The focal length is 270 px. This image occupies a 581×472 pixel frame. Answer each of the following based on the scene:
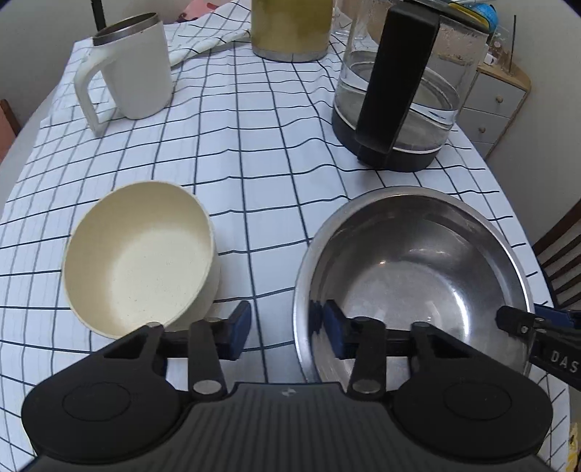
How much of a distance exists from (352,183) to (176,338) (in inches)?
8.60

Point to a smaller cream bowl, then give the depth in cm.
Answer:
(142, 261), 20.6 cm

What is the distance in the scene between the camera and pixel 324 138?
0.929 feet

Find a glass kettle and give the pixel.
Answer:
(399,94)

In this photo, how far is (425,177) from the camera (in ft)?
0.89

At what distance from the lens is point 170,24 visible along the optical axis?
0.43 metres

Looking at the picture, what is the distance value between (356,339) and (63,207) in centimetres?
32.0

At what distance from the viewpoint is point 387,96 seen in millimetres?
154

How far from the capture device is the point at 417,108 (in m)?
0.21

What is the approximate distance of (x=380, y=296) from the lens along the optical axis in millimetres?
200

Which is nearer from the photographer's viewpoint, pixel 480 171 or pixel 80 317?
pixel 80 317

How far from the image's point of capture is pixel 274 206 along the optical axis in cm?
23.9

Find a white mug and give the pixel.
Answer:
(134, 69)

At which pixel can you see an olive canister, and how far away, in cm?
(290, 28), 34.1 cm

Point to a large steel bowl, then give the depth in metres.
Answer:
(417, 275), 0.209 metres

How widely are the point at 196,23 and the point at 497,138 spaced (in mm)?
1047

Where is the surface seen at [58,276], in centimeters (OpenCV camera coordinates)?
(-22.3, 3.5, 19.2)

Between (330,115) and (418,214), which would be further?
(330,115)

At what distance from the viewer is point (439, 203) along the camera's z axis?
0.618ft

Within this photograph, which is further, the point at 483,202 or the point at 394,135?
the point at 483,202

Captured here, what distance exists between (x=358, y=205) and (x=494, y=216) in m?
0.21

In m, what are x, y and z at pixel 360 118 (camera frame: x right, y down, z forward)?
(0.053, -0.088, 0.177)
